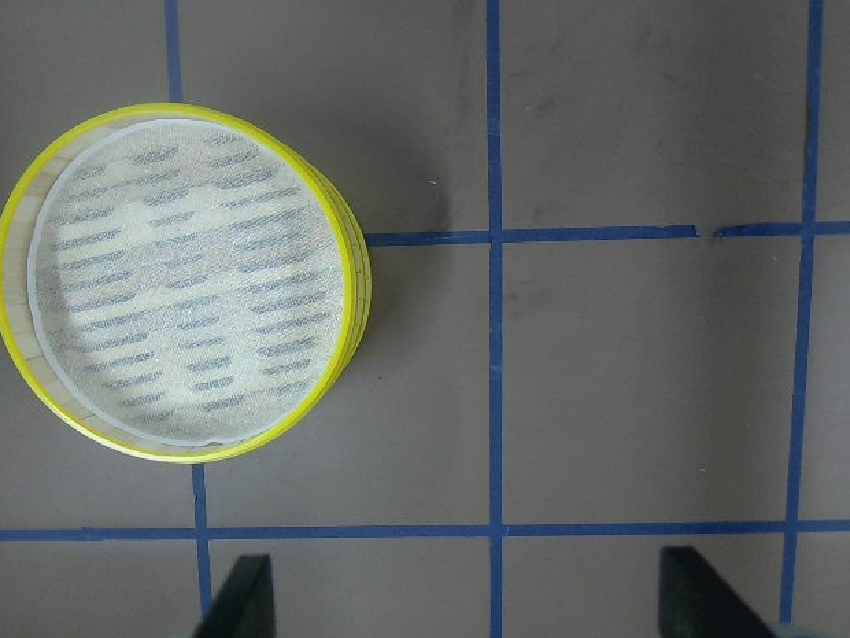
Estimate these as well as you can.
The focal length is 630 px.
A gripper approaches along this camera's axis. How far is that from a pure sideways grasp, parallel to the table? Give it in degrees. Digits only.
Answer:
83
